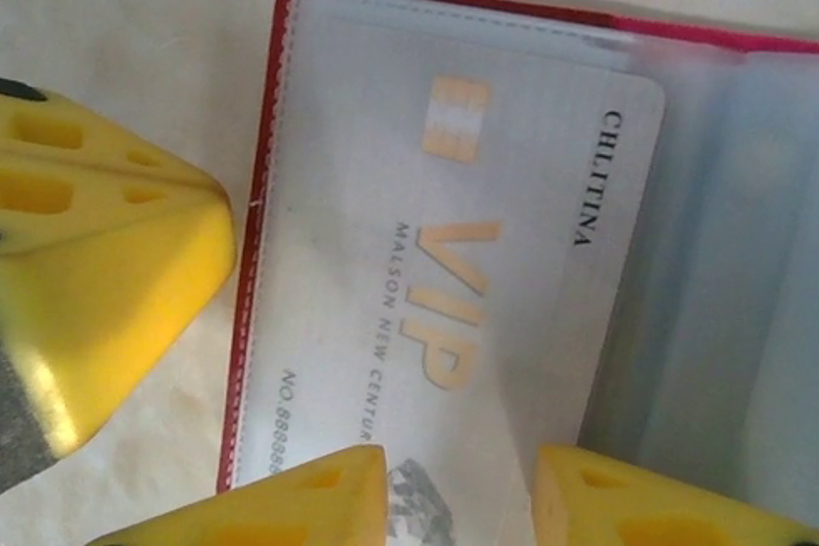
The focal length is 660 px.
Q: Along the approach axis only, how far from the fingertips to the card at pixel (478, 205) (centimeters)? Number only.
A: 2.2
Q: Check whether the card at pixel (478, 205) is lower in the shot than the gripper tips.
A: no
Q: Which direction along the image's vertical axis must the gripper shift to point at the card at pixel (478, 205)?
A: up
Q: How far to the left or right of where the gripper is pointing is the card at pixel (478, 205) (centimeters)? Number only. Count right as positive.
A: 0.2
